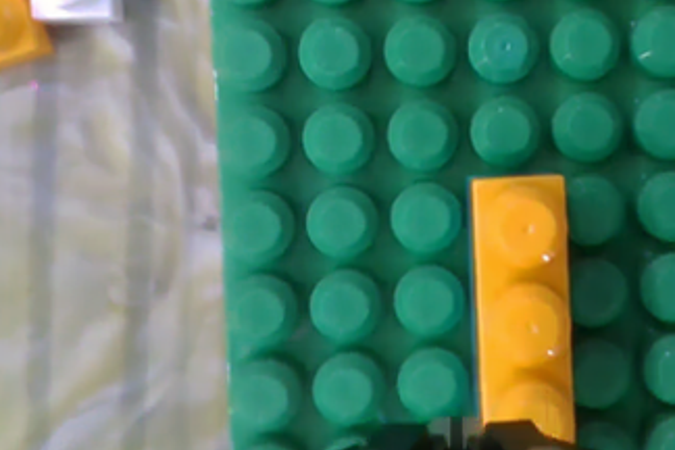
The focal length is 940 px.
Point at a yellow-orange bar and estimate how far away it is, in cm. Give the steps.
Location: (521, 269)
Edge pixels: (475, 311), (569, 307)
Apparent span = sqrt((569 - 475)**2 + (311 - 307)**2) = 94 px
Physical span ~ 3.2 cm
Distance from the camera = focal length * physical span / apparent span = 940 * 3.2 / 94 = 32.0 cm
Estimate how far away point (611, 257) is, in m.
0.361
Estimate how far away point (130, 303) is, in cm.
40.3
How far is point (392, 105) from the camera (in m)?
0.354
